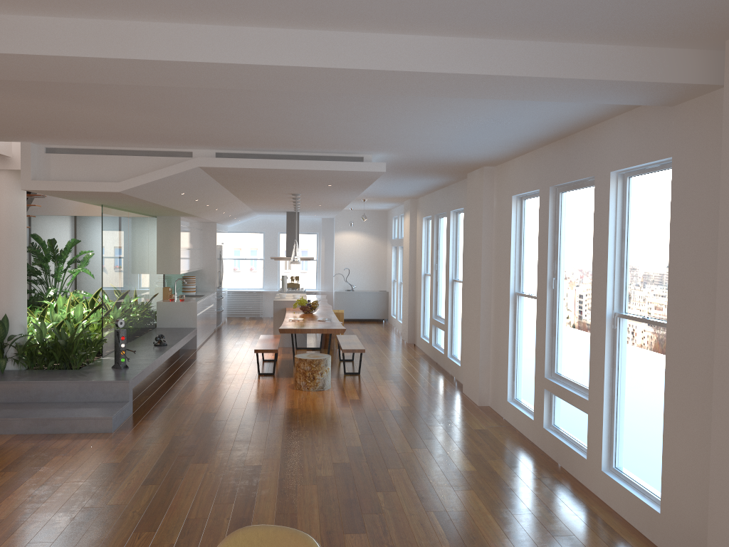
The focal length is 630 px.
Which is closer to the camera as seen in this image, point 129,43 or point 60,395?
point 129,43

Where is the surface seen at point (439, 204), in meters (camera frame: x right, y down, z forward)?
(1.17, -1.08, 9.85)

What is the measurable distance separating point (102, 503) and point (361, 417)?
2915mm

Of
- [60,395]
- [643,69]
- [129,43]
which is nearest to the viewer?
[129,43]

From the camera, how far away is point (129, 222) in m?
9.04

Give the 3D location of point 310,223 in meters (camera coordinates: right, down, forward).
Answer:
(-1.38, -1.27, 16.02)

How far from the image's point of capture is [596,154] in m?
4.65

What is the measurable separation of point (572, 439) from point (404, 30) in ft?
11.9

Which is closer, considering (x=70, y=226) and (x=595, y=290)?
(x=595, y=290)

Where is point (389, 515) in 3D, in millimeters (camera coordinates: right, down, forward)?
(168, 1606, 4196)

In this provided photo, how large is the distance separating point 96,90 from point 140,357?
187 inches

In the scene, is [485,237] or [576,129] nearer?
[576,129]

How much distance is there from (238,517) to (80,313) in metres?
5.01

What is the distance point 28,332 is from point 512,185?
5.79 m

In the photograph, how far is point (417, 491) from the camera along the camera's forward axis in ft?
15.1

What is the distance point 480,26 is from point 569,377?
329cm

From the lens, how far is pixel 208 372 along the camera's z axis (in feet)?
29.2

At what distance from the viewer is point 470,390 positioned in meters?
7.52

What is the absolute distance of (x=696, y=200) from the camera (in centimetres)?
347

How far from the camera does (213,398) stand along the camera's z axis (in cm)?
735

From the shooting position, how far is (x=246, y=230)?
52.0 ft

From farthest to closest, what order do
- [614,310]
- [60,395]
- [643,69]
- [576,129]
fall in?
[60,395] > [576,129] > [614,310] > [643,69]

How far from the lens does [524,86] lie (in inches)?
130
